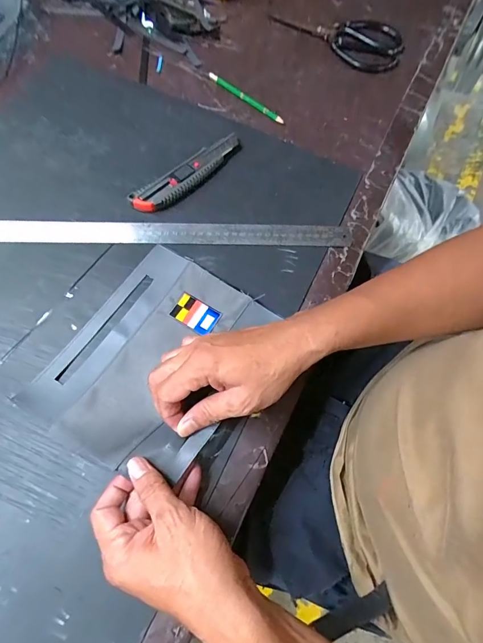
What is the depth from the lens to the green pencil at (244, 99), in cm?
52.0
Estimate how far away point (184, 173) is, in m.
0.444
